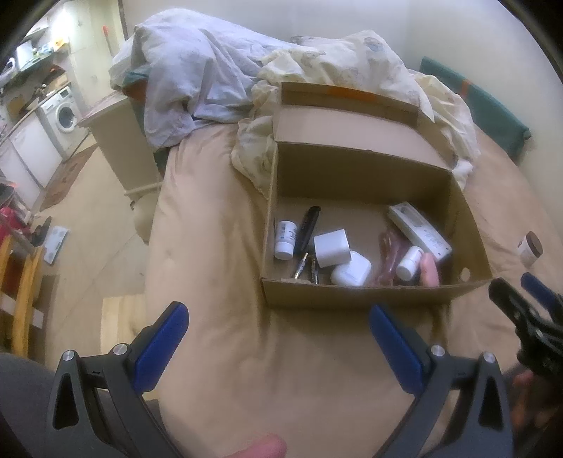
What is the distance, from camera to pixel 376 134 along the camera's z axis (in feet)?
0.964

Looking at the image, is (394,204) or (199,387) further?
(394,204)

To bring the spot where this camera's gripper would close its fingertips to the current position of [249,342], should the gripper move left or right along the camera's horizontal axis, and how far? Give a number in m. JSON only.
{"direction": "left", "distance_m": 0.034}

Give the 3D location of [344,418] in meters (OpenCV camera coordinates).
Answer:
(0.075, 0.204, 0.177)

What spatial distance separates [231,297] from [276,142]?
0.673ft

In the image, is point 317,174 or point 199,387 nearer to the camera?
point 199,387

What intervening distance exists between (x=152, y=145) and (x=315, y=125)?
13.87 inches

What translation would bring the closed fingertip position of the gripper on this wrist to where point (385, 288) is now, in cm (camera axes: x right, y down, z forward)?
(9.2, 0.8, 3.8)

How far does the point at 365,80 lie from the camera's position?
35.8 cm

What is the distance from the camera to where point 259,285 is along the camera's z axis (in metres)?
0.269

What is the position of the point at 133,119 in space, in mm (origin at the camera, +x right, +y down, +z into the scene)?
(-499, -411, 533)

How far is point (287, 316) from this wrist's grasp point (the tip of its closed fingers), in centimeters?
13.2

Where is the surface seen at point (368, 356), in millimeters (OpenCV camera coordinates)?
(107, 139, 218)

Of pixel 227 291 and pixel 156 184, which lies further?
pixel 156 184

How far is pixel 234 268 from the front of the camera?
0.283 meters

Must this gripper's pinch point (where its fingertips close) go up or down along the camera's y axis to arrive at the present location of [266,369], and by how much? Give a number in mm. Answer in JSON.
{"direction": "down", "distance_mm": 111}

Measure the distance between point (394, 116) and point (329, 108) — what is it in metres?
0.141

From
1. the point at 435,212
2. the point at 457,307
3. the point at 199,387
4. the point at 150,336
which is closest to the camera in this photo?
the point at 150,336

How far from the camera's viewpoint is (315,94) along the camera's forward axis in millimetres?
346

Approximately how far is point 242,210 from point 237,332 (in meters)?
0.182

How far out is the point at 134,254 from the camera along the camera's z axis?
82.4cm

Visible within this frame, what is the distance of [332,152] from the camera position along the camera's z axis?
26.4cm

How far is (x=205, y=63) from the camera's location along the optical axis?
0.353 m

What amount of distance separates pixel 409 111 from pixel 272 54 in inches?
17.66

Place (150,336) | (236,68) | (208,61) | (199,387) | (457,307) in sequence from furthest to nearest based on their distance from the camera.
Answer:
(236,68), (208,61), (457,307), (199,387), (150,336)

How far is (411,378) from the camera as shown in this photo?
59 millimetres

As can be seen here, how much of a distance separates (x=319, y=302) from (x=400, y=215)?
0.660 ft
